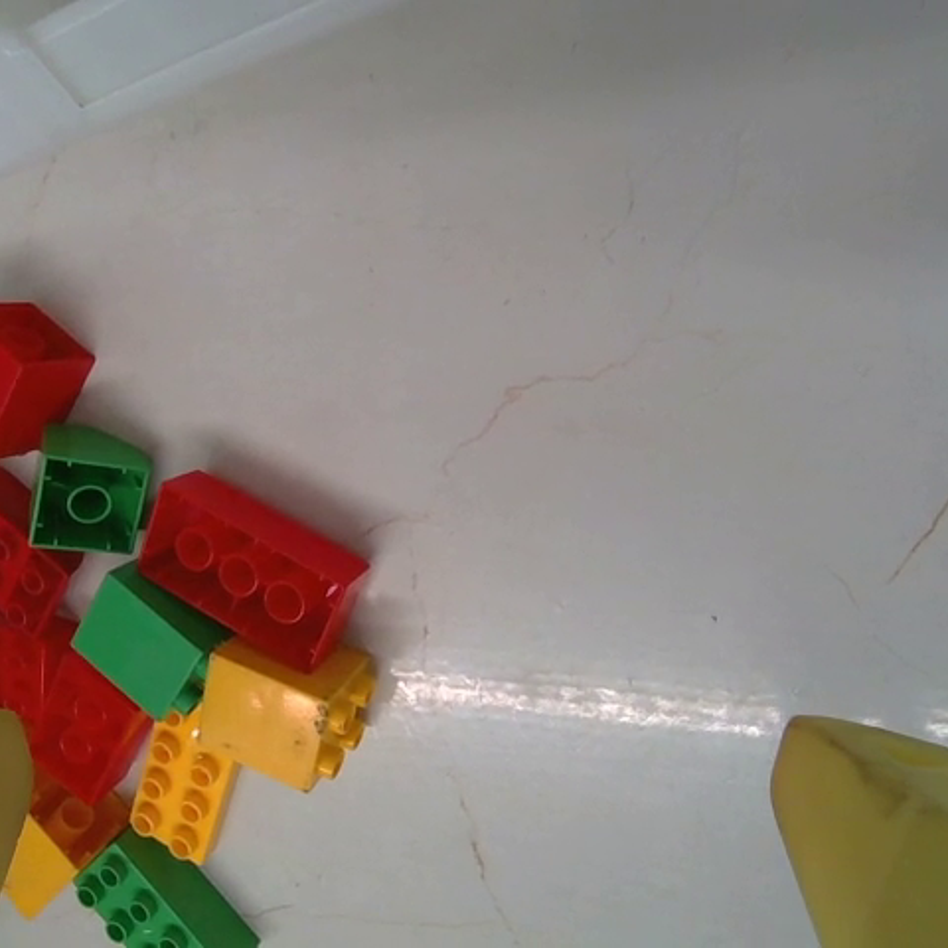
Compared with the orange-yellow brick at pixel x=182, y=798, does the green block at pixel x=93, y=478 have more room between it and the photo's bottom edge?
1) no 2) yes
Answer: 2
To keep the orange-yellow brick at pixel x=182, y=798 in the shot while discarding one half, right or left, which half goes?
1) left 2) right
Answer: 2
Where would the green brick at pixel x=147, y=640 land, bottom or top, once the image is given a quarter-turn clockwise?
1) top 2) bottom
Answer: 1
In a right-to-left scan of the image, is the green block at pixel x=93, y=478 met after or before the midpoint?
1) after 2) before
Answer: 1
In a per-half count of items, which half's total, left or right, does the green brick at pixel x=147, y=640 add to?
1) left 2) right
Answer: 1
